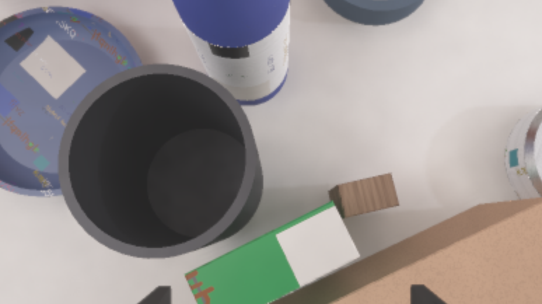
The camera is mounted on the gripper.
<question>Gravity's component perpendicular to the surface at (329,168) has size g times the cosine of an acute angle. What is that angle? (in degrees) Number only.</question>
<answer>0</answer>
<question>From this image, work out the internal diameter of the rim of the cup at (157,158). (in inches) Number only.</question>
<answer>3.1</answer>
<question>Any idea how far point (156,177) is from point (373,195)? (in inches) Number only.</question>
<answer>5.9</answer>
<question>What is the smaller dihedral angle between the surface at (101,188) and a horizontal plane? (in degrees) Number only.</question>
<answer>89</answer>
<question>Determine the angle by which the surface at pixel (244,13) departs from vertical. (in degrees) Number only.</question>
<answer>23</answer>
